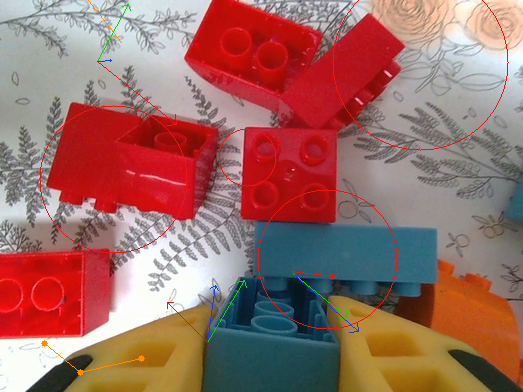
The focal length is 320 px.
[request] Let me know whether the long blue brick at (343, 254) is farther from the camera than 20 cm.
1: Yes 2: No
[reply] 2
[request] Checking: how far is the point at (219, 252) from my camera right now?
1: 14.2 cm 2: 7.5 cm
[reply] 1
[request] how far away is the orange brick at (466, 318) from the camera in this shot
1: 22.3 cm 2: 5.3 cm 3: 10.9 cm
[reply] 3
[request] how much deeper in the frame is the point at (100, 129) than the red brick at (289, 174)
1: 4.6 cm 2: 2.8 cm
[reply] 2
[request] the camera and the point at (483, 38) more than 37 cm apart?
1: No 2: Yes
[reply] 1
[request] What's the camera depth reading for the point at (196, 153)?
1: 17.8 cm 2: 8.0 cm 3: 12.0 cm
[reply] 3
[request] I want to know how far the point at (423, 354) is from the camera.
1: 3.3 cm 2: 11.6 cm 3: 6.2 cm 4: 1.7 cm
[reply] 3
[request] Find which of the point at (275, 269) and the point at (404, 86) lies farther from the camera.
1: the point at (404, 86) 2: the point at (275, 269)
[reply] 1
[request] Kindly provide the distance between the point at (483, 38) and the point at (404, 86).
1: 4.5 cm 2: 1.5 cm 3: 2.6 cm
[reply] 1
